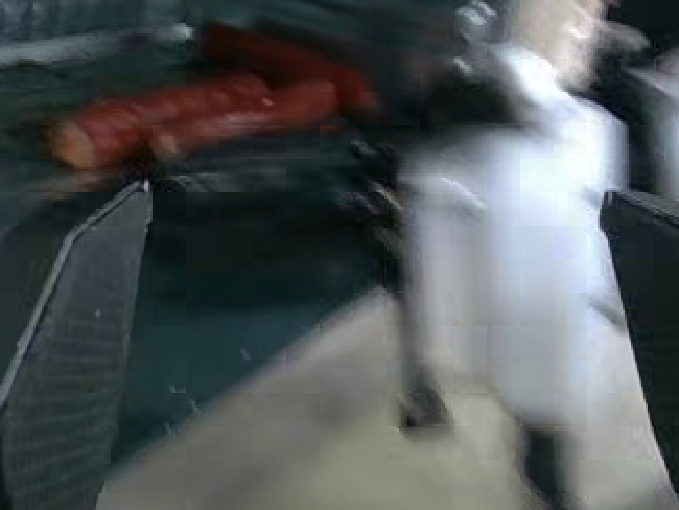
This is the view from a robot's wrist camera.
The distance between the lens and point [40, 237] is 7.8 centimeters.
The depth of point [44, 327] is 6.8 centimeters.
Between point [260, 88] and point [138, 189], the more distant from the lens is point [260, 88].
